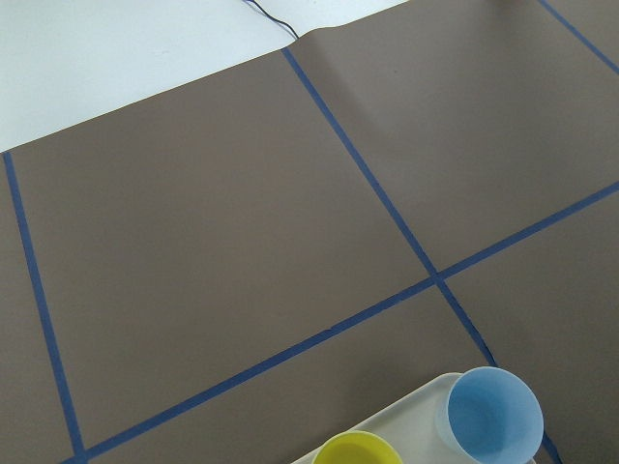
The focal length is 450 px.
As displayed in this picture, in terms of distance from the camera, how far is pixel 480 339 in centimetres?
46.7

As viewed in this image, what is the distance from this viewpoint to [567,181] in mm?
547

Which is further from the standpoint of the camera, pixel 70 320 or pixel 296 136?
pixel 296 136

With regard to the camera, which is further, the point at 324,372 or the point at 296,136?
the point at 296,136

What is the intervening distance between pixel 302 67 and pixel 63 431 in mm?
524

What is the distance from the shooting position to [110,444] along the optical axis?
0.430 metres

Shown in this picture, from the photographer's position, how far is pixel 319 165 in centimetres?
56.3

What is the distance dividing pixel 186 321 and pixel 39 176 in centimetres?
27.8

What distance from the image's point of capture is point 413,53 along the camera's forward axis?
642 mm

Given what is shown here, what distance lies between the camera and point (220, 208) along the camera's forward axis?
539 mm

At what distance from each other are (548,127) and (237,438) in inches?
20.79

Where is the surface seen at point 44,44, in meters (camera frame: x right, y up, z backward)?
(-0.480, 0.344, -0.811)

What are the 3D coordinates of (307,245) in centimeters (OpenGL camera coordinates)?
(-0.3, -1.2, -51.6)

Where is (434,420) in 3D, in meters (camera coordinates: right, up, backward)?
(0.120, -0.180, -0.434)

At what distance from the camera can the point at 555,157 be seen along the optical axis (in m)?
0.562

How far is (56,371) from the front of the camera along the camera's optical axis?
0.460 m

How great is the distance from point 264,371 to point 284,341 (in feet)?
0.119

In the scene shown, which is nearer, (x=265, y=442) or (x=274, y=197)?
(x=265, y=442)

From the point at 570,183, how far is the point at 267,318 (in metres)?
0.397

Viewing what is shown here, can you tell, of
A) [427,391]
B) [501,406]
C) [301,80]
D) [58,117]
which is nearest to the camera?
[501,406]

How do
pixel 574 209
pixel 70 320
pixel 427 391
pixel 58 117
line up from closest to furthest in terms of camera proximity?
pixel 427 391 → pixel 70 320 → pixel 574 209 → pixel 58 117

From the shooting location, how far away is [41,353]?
18.42 inches

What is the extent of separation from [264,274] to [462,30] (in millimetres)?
469
